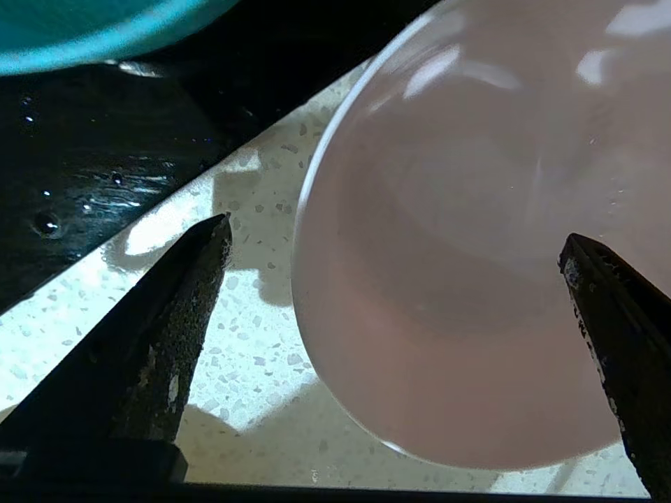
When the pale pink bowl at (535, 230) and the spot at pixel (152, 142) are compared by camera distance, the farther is the pale pink bowl at (535, 230).
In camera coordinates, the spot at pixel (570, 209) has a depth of 15.0 cm.
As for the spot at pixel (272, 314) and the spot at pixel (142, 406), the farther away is the spot at pixel (272, 314).
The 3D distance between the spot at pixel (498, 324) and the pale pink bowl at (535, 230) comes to 3.6 cm.
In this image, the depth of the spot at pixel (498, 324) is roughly 16.0 cm.
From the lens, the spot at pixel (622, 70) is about 13.2 cm away.
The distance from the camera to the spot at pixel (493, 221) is 15.0 cm.
